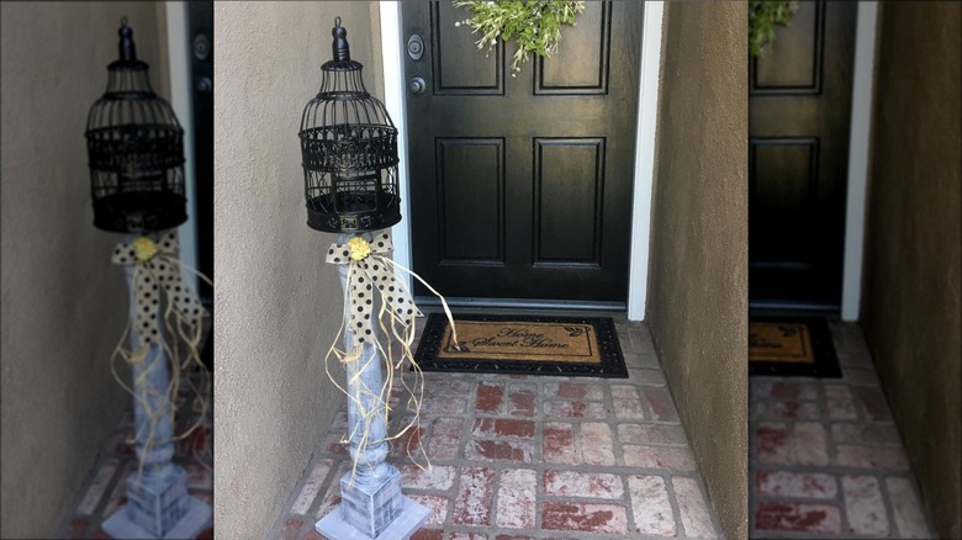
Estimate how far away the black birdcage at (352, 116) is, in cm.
145.1
